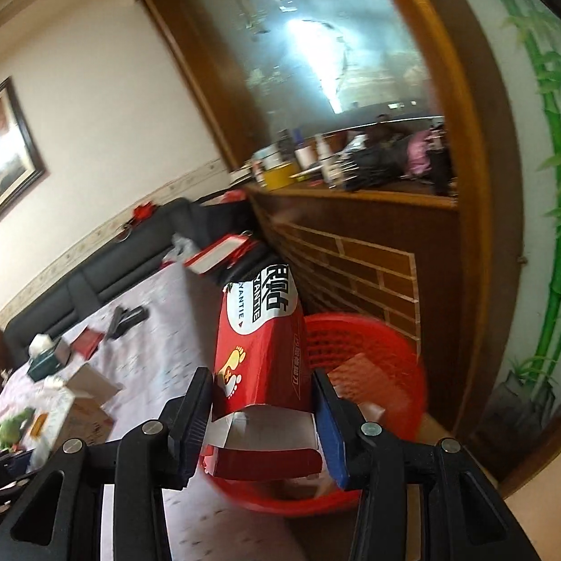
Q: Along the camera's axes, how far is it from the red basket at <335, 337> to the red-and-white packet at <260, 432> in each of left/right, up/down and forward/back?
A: 8.3 cm to the left, 1.0 cm down, 20.2 cm back
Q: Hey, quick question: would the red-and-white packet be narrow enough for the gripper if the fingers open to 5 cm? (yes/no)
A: yes
